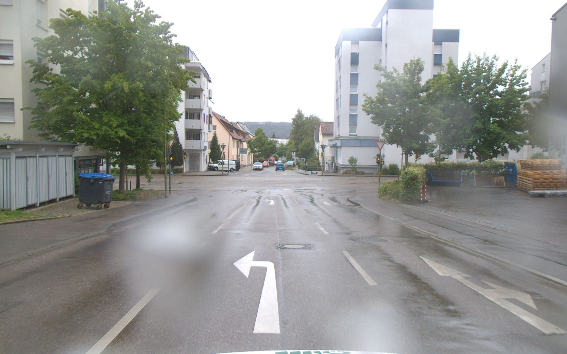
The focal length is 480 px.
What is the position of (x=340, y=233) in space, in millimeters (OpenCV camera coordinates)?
(1391, 1488, 12595)

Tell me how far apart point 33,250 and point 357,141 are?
61.1 m

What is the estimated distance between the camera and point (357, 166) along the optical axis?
68723mm

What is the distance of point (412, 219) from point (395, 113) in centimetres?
1721

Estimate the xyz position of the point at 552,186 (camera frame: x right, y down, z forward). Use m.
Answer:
(14.30, 0.64, 25.85)

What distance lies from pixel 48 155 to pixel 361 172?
4992 cm

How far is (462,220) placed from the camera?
15.1m

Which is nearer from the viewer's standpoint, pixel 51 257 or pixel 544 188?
pixel 51 257

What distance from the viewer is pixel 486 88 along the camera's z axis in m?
36.9

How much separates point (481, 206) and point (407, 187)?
4383 mm

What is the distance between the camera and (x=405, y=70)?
1220 inches

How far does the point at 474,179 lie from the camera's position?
3173cm

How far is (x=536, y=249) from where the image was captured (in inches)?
395

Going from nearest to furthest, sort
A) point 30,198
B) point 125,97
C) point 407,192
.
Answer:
point 30,198, point 125,97, point 407,192

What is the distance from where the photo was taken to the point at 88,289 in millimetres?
6285

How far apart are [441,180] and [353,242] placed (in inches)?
852

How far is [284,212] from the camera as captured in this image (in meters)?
18.7

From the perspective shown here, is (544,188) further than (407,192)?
Yes

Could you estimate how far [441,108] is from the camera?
38218 millimetres

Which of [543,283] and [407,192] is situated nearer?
[543,283]

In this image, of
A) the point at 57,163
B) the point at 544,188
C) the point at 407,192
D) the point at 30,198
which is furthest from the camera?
the point at 544,188

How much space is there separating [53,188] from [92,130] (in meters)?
3.77

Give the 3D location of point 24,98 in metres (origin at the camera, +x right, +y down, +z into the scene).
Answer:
(-13.03, -3.57, 23.54)
